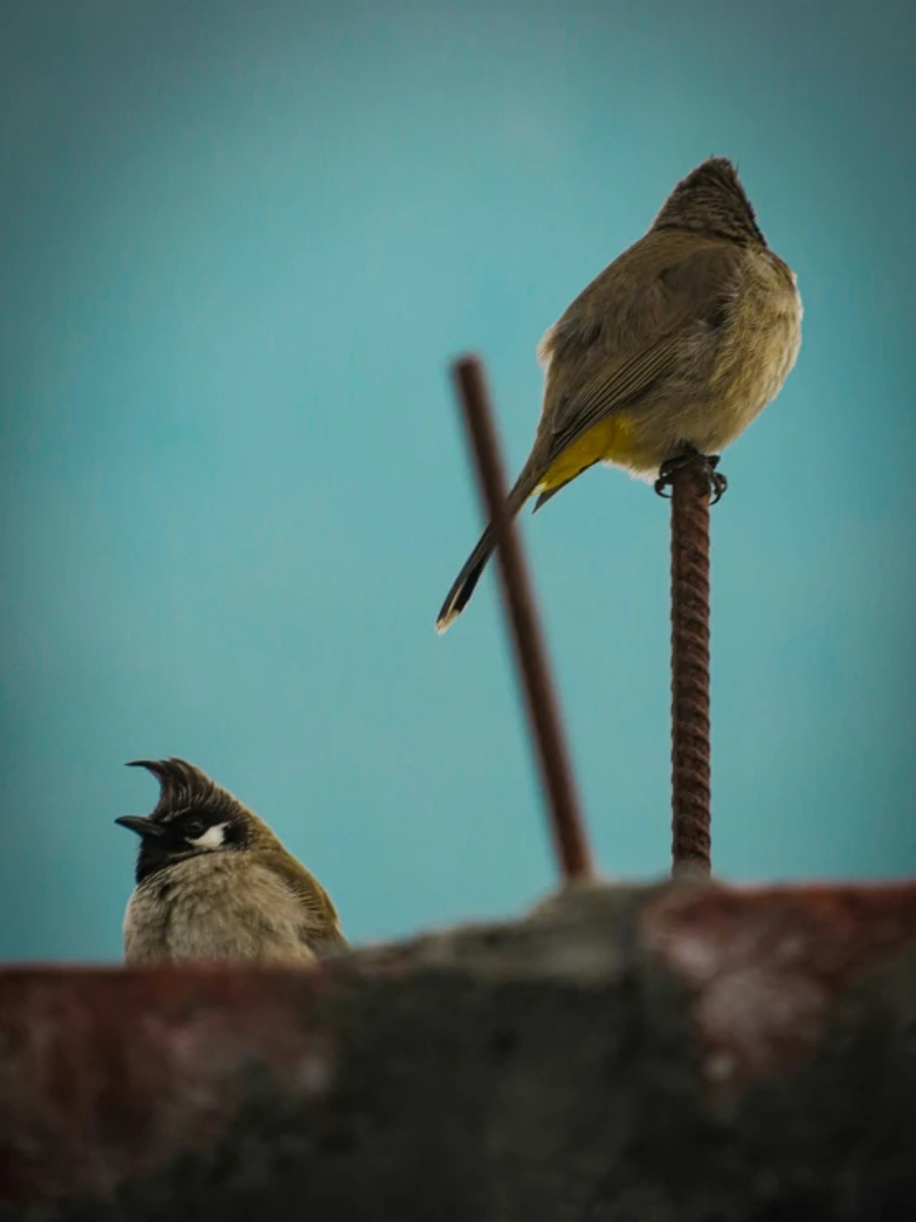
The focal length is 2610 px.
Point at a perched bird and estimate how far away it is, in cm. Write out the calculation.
Pixel: (662, 353)
Endpoints: (443, 630), (754, 217)
Span in pixels = sqrt((754 - 443)**2 + (630 - 217)**2) = 517 px
Real span ~ 19.2 cm
Distance from the camera = focal length * real span / span in pixels = 2610 * 19.2 / 517 = 96.9 cm
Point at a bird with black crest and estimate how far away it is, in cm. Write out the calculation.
Pixel: (219, 882)
Endpoints: (131, 766), (314, 961)
Span in pixels = sqrt((314 - 131)**2 + (961 - 766)**2) = 267 px
Real span ~ 8.0 cm
Distance from the camera = focal length * real span / span in pixels = 2610 * 8.0 / 267 = 78.2 cm
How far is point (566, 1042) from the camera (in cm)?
41.8
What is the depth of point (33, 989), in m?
0.419
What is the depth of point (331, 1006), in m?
0.419
